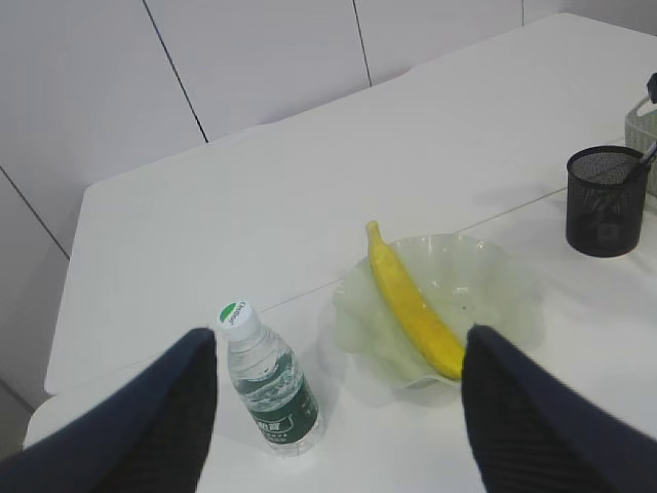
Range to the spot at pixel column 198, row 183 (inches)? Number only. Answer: 38.8
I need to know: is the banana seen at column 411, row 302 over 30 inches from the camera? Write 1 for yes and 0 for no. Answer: 0
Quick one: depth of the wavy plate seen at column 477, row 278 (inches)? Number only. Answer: 22.8
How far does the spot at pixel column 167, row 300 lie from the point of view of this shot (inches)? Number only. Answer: 28.6
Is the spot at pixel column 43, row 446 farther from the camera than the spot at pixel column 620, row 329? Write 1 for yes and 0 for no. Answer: 0
